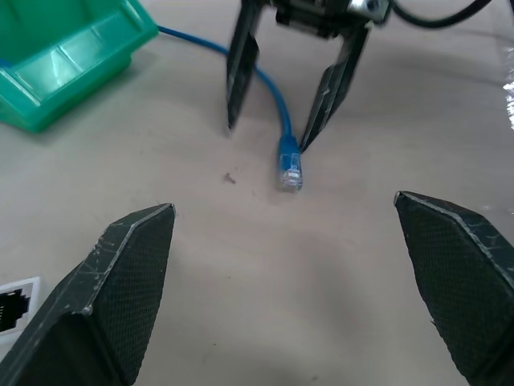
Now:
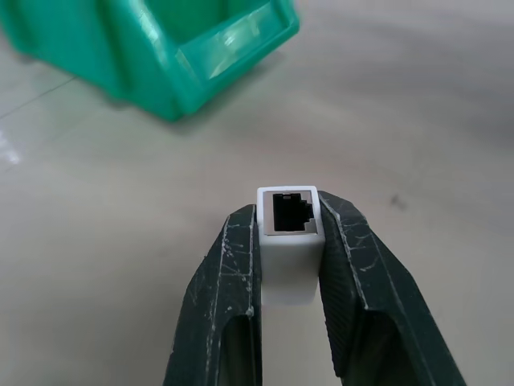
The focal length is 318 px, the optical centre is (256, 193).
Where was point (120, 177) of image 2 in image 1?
out of view
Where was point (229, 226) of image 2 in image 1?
on the gripper
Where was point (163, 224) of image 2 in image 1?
[4, 227]
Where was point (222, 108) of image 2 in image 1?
[86, 114]
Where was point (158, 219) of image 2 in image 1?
[2, 223]
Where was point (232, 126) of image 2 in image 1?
[91, 131]
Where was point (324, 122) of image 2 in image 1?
[179, 116]
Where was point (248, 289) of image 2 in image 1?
on the gripper
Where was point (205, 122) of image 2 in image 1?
[67, 130]
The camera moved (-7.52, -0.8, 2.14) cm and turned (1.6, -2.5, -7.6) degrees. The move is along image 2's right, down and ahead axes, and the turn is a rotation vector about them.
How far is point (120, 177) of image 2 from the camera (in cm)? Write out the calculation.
In image 1: out of view, so can't triangulate
Estimated depth ≈ 14.9 cm
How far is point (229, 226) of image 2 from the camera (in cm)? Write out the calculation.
In image 1: it moves with the camera, so can't triangulate
Estimated depth ≈ 8.0 cm
